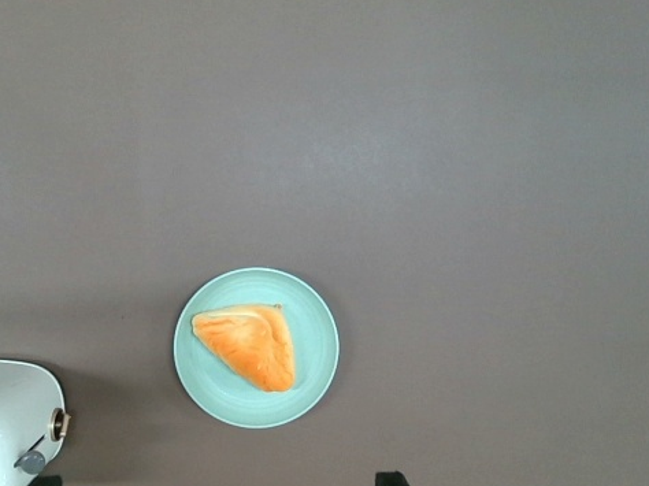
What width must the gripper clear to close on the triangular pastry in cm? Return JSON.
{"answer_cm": 10.3}
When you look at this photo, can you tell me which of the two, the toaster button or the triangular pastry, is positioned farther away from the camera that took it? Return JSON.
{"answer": "triangular pastry"}
